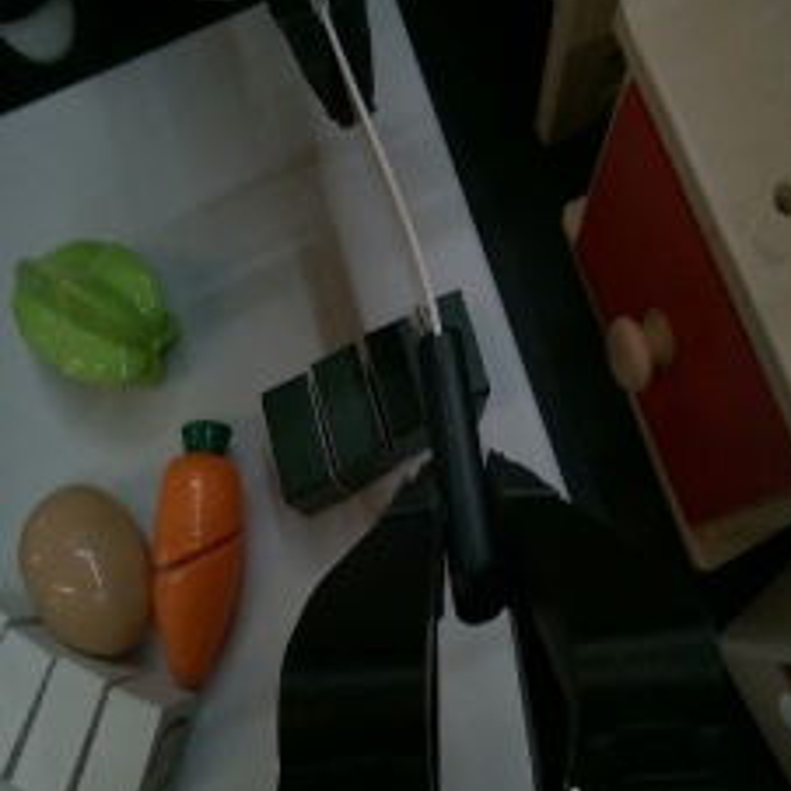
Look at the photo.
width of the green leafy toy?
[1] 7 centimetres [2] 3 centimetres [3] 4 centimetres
1
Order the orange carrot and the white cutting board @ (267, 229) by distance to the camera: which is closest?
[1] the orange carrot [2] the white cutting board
1
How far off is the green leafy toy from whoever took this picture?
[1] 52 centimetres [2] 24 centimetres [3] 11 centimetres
2
